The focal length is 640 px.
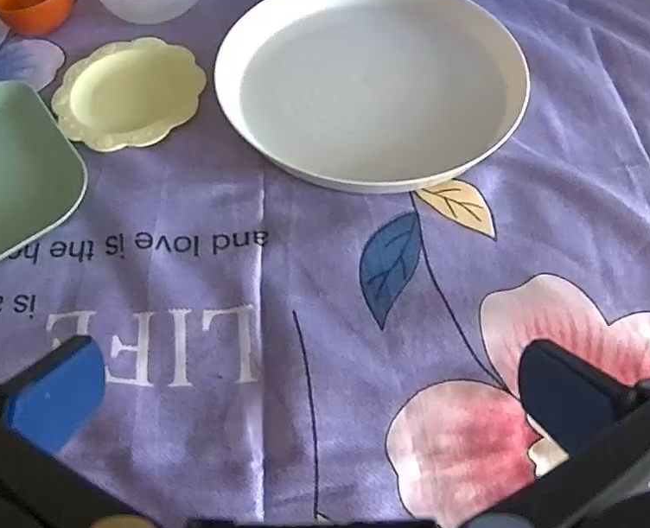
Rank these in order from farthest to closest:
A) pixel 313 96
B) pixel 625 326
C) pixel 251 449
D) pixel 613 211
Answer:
pixel 313 96 → pixel 613 211 → pixel 625 326 → pixel 251 449

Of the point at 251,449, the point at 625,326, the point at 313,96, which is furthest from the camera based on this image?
the point at 313,96

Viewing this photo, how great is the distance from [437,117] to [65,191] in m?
0.218

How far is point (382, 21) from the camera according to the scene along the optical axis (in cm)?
41.5

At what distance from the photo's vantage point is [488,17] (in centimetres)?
38.7

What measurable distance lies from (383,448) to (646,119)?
0.271m

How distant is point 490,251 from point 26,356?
9.34 inches

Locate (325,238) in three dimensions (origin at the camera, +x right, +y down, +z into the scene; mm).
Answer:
(0, -13, 325)

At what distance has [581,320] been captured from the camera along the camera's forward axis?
0.299 meters

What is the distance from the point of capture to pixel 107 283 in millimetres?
311

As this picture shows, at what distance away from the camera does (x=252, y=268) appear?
0.317 meters

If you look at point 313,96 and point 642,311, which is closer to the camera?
point 642,311

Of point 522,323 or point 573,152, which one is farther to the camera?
point 573,152

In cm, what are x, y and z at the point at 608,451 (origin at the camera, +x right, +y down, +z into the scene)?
(3.5, 2.4, 7.2)

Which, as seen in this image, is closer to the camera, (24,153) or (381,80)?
(24,153)

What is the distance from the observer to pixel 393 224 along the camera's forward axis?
0.328 m

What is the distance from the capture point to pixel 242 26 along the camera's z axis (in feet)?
1.273

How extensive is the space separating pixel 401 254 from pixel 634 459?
0.252 meters

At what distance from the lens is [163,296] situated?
30.8 centimetres

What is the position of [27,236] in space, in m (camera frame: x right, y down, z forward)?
(-0.160, -0.012, 0.321)

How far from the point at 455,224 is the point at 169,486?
0.189 m

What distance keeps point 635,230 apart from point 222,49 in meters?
0.265

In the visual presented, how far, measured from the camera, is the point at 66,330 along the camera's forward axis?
11.67 inches
